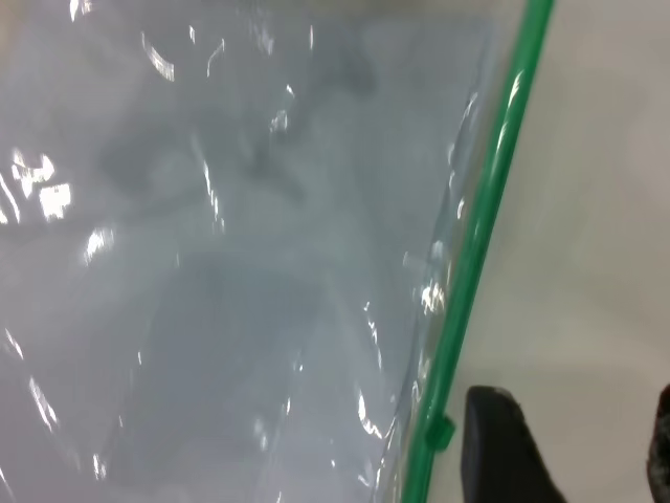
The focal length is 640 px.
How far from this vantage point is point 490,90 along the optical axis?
26.7 cm

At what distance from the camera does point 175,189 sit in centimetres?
27.5

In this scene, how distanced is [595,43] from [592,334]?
116 mm

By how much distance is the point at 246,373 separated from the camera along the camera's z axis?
257 mm

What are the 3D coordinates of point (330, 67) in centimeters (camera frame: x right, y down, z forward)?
(0.0, -8.3, 27.8)

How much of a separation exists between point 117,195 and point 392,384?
0.141 meters

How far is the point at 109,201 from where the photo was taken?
0.276 m

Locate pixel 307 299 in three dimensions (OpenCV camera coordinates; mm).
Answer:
(-9, 17, 261)

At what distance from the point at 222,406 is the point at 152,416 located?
29mm

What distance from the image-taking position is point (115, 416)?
10.21 inches

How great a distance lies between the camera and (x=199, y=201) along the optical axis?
0.273 m

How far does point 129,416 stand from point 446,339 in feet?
0.431

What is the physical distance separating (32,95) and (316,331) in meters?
0.165

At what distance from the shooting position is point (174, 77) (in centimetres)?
28.2

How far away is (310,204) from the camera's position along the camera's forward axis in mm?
269

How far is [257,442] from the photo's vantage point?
0.252 metres

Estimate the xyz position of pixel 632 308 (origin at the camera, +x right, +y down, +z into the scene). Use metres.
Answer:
(0.113, 0.019, 0.240)

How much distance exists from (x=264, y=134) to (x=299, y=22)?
0.174ft
